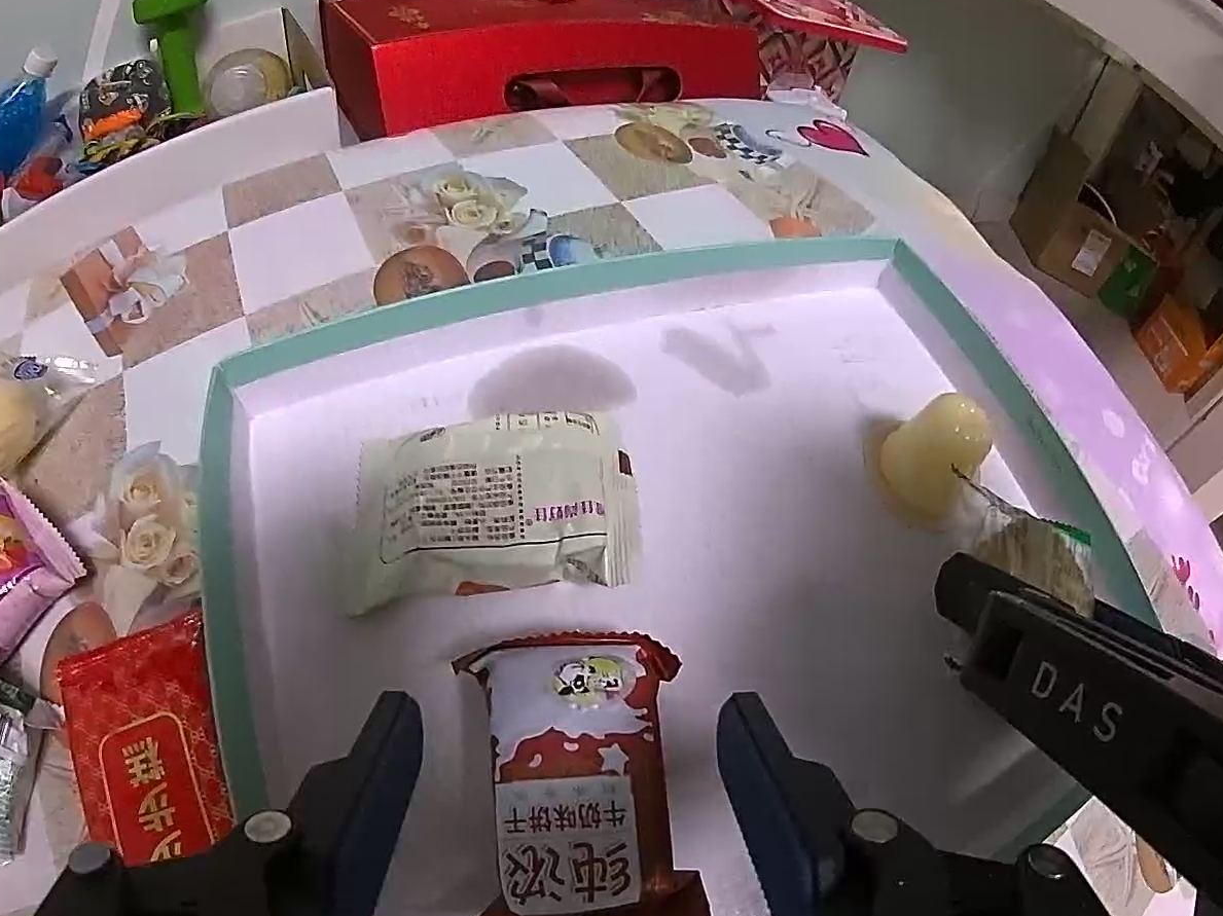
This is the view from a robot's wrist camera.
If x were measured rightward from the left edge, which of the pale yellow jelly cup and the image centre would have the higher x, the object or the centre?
the object
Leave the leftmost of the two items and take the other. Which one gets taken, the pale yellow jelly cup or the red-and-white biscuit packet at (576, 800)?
the pale yellow jelly cup
